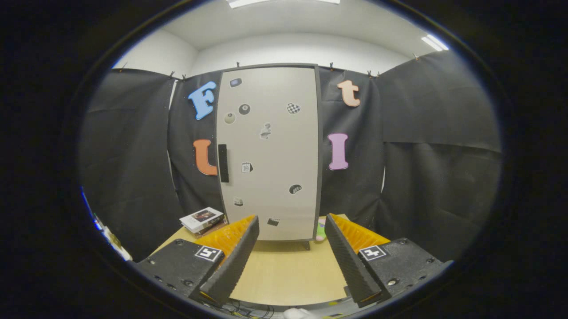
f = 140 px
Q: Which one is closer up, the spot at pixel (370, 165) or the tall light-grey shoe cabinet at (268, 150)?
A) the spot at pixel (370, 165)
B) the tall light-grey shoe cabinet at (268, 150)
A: B) the tall light-grey shoe cabinet at (268, 150)
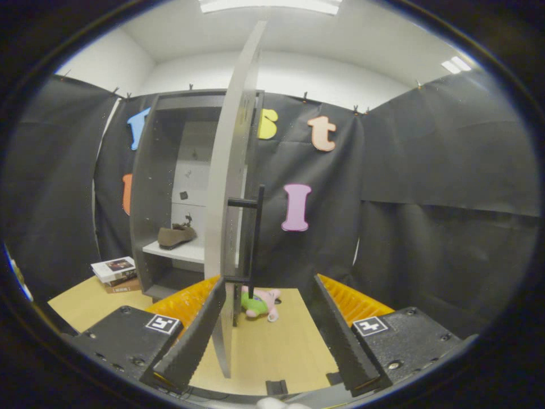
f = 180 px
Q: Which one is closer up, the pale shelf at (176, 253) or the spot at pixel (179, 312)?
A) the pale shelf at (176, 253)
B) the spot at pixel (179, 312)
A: B) the spot at pixel (179, 312)
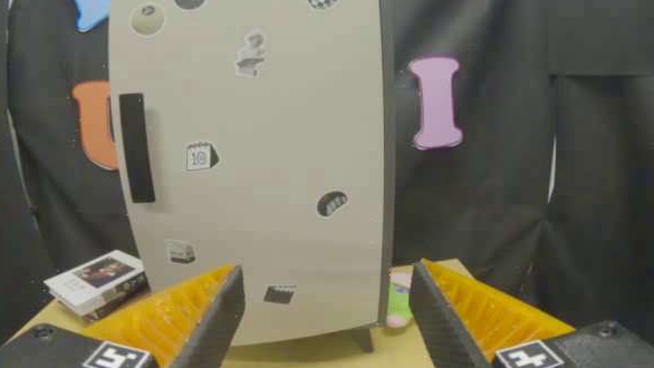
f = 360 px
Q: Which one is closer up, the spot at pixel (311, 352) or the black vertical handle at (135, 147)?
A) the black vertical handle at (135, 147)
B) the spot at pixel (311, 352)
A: A) the black vertical handle at (135, 147)
